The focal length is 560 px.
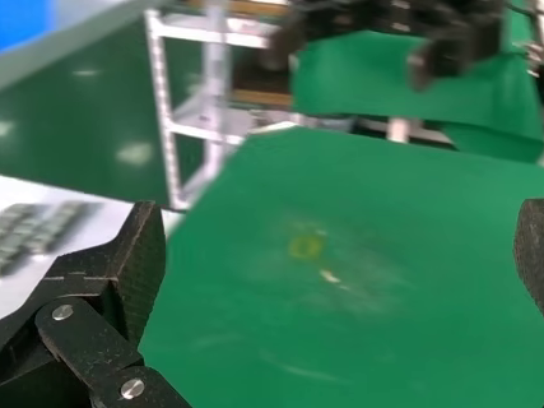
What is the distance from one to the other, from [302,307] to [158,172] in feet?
6.295

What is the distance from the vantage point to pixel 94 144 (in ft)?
8.465

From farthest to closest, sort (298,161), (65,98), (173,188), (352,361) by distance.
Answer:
(65,98), (173,188), (298,161), (352,361)

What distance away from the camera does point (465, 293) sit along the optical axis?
1.918 feet

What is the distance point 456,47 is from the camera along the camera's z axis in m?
0.366

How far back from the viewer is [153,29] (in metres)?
1.714

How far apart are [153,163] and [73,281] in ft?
7.856

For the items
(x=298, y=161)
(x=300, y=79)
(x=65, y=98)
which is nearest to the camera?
(x=298, y=161)

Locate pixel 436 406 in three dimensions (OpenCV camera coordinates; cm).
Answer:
(14.1, 17.3, 47.5)

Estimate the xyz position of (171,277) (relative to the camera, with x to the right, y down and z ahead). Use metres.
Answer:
(-0.106, 0.077, 0.597)

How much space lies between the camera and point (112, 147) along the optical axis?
2.570 meters

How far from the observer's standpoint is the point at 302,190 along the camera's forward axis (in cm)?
73.2

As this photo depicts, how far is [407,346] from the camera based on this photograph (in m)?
0.527

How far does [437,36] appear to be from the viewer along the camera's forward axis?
360 mm

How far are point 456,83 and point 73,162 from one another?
67.53 inches

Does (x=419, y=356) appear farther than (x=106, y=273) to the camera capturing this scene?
Yes

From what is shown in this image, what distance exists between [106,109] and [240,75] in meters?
1.074

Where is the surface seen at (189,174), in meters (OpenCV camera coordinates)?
(-0.322, -0.119, 2.186)

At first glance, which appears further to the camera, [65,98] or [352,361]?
[65,98]

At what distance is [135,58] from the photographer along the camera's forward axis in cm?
344.3

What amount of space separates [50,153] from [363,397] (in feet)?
7.592

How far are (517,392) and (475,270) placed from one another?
15.7 centimetres

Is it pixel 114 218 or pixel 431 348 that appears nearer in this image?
pixel 431 348
